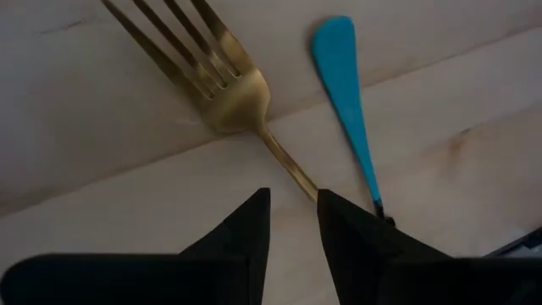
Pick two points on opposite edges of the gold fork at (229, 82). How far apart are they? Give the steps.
Actual size: about 2.8 cm
Edge pixels: (198, 109), (252, 63)
Size in pixels = sqrt((252 - 198)^2 + (109 - 63)^2) = 71 px
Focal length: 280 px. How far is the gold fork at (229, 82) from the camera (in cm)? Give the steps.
Distance = focal length * actual size / size in pixels = 280 * 2.8 / 71 = 11.0 cm
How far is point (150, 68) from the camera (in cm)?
9.7
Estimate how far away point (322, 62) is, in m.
0.117
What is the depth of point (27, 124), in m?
0.092
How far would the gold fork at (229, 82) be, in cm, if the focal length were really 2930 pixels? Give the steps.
Distance = focal length * actual size / size in pixels = 2930 * 2.8 / 71 = 115.5 cm
